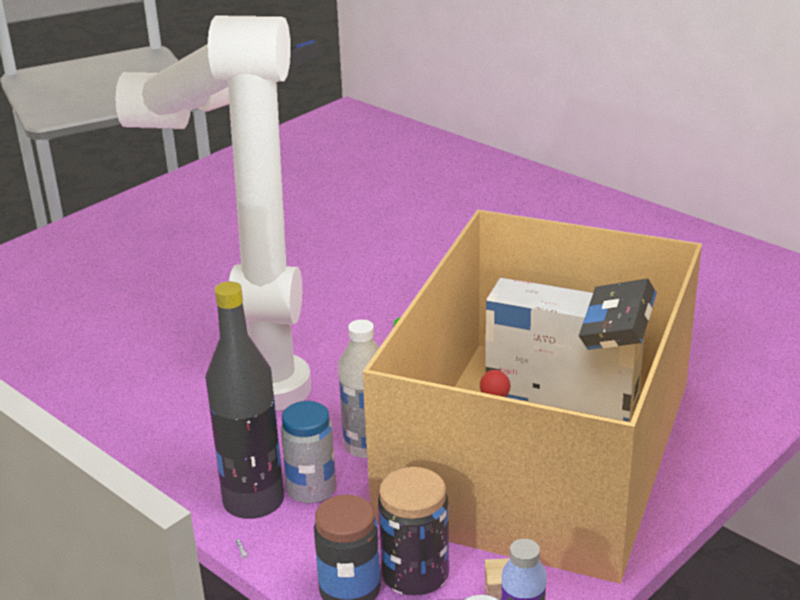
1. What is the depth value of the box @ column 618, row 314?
5 feet
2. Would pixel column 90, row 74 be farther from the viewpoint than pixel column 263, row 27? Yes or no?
yes
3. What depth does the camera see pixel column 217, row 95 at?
6 feet
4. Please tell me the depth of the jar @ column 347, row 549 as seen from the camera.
4 feet
